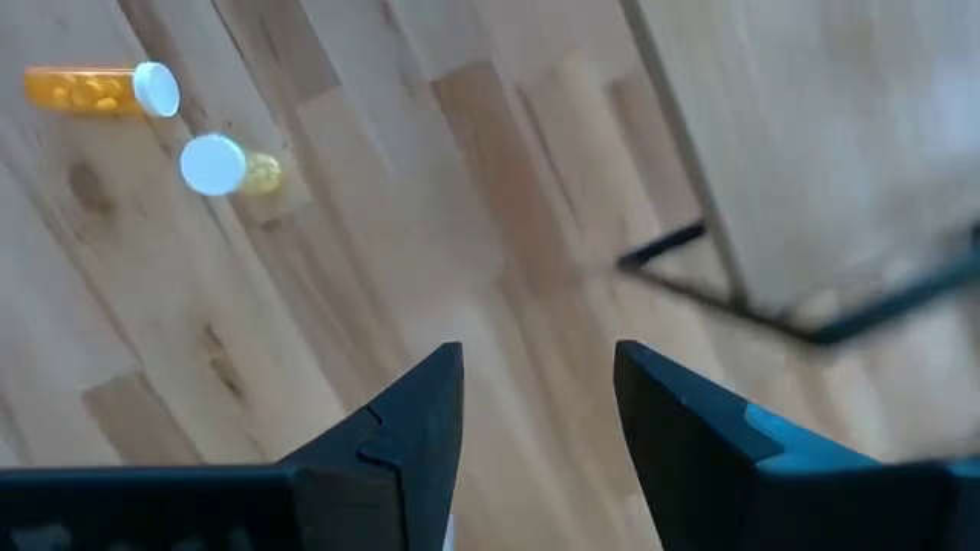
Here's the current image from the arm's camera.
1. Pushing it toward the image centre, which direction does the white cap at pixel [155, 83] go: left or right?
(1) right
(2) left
1
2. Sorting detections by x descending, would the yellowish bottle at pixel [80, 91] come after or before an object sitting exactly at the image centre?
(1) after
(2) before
1
